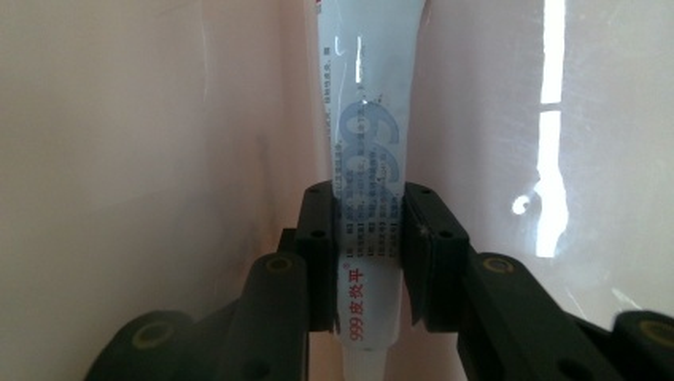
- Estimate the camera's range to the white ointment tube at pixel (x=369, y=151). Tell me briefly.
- Around 9 centimeters.
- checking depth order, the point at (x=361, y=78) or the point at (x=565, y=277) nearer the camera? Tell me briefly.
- The point at (x=361, y=78) is closer to the camera.
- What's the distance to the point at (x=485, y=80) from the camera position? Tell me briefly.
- Around 11 centimeters.
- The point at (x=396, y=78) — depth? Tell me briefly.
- About 8 centimeters.
